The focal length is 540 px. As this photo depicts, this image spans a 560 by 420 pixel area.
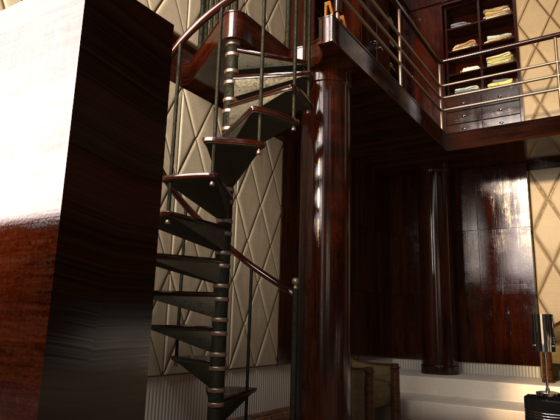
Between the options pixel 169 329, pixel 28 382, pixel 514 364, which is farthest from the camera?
pixel 514 364

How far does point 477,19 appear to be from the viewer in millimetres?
5976

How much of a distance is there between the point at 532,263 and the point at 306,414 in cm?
290

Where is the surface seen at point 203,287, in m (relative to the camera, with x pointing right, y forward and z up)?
(-0.48, 3.45, -0.49)

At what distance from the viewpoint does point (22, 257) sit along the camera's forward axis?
1284 mm

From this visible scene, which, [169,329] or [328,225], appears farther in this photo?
[328,225]

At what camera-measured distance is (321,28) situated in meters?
3.00

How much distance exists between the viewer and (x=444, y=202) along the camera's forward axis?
4994 millimetres

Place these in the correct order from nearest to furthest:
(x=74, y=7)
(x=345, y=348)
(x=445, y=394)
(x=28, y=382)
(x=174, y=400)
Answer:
(x=28, y=382) < (x=74, y=7) < (x=345, y=348) < (x=174, y=400) < (x=445, y=394)

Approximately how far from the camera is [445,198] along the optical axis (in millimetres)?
5010

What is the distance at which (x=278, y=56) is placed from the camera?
9.98ft

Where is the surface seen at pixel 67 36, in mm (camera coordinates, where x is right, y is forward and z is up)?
(-531, 1358, 436)

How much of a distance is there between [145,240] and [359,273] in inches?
142

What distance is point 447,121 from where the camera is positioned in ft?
18.4

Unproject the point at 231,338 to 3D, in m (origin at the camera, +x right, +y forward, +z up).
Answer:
(-0.33, 3.63, -0.86)

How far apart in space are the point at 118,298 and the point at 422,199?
4.12m

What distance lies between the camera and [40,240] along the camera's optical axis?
1.26 meters

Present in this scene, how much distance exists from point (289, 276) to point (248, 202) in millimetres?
748

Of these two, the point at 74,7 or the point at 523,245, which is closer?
the point at 74,7

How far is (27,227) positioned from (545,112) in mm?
4966

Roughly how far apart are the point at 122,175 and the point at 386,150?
3647mm

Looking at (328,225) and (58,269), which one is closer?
(58,269)

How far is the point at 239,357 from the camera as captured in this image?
3.69 metres
